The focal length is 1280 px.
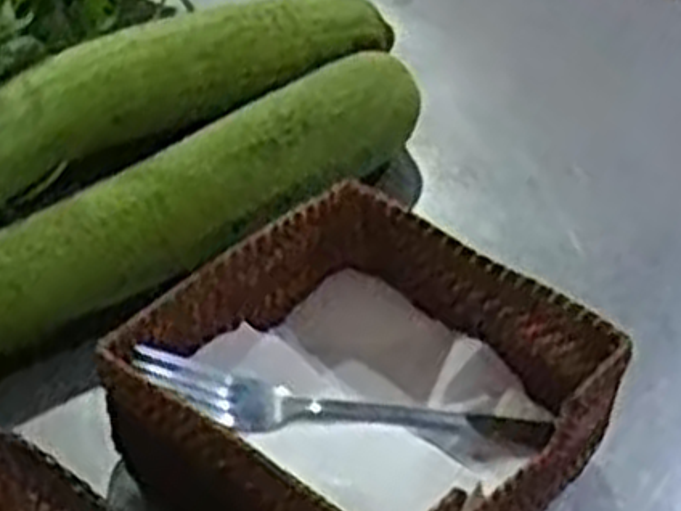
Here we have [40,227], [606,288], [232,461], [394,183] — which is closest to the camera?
[232,461]

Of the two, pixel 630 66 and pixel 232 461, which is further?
pixel 630 66

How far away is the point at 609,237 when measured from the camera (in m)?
0.664

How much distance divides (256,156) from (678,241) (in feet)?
0.749

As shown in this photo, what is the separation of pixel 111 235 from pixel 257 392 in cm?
11.0

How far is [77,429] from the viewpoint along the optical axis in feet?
1.821

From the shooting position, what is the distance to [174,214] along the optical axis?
1.951ft

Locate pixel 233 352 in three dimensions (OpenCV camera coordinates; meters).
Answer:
(-0.045, 0.041, 0.547)

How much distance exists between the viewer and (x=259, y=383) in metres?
0.532

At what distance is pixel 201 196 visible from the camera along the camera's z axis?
60.3 cm

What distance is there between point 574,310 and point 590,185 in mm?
205

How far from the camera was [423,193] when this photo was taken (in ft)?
2.308

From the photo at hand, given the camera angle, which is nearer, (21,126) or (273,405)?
(273,405)

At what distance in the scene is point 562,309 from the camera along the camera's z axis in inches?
20.69

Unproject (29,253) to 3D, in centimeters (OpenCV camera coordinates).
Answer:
(-13.6, -0.1, 56.5)

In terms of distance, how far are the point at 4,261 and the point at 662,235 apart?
0.339m

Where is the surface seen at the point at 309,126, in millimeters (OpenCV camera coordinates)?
(-15, -64, 634)

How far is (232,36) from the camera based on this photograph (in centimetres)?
69.1

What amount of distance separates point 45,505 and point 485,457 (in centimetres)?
18.0

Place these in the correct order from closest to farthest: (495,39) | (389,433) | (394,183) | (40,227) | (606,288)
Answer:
(389,433) < (40,227) < (606,288) < (394,183) < (495,39)

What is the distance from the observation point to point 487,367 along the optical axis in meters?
0.559

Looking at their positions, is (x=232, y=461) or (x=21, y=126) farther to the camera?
(x=21, y=126)

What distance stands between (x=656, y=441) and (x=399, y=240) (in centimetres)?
14.4
